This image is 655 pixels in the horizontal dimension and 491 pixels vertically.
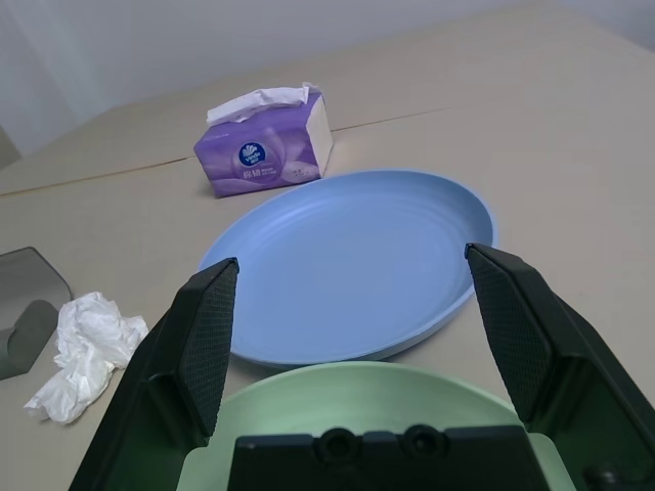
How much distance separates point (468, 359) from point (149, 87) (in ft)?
3.305

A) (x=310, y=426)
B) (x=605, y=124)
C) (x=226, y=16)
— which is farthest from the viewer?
(x=226, y=16)

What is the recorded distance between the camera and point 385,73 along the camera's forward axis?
2.144 feet

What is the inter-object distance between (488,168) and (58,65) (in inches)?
41.51

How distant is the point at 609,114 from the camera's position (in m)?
0.370

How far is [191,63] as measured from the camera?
0.928 meters

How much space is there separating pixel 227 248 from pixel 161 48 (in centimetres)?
81.7

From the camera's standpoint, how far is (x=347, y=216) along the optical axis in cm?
32.4

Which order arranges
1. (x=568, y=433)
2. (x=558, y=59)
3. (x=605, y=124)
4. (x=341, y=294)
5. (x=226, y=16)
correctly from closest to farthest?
1. (x=568, y=433)
2. (x=341, y=294)
3. (x=605, y=124)
4. (x=558, y=59)
5. (x=226, y=16)

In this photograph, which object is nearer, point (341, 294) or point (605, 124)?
point (341, 294)

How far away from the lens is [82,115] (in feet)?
3.333

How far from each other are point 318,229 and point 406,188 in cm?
7.6

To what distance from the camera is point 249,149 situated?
0.389m

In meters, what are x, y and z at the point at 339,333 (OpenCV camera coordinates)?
(0.009, 0.051, 0.231)

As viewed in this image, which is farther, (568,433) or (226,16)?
(226,16)

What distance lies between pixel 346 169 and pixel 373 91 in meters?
0.241

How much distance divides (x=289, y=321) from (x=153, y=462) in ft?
0.567

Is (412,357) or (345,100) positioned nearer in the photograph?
(412,357)

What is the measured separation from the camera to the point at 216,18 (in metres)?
0.872

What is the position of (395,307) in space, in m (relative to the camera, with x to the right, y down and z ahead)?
(0.042, 0.037, 0.238)

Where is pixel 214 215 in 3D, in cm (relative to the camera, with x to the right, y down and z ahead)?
(-10.6, -2.8, 39.2)

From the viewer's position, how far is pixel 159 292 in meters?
0.307

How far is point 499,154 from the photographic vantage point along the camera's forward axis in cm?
36.2
